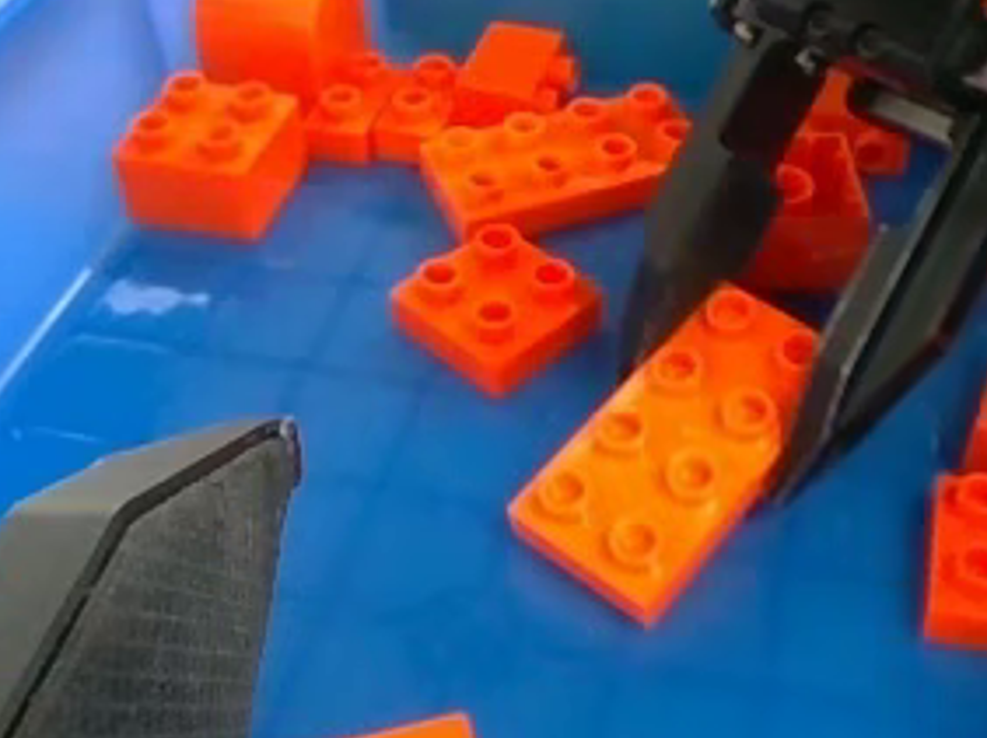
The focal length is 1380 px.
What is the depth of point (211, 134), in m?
0.286
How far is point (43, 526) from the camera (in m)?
0.074
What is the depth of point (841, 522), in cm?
23.8
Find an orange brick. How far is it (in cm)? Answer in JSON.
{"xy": [663, 470], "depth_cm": 23.4}
